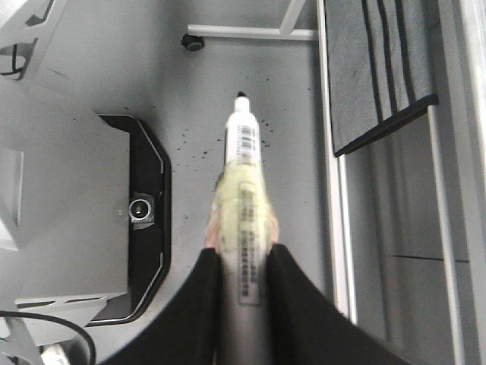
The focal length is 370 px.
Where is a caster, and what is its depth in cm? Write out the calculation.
Location: (193, 43)
Endpoints: (181, 41), (204, 45)
Apparent size = sqrt((204 - 181)^2 + (45 - 41)^2) = 23 px
True size: about 6.8 cm
Depth = focal length * true size / apparent size = 370 * 6.8 / 23 = 109.4 cm
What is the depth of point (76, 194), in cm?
65.4
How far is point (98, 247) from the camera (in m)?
0.711
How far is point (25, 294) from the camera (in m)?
0.511
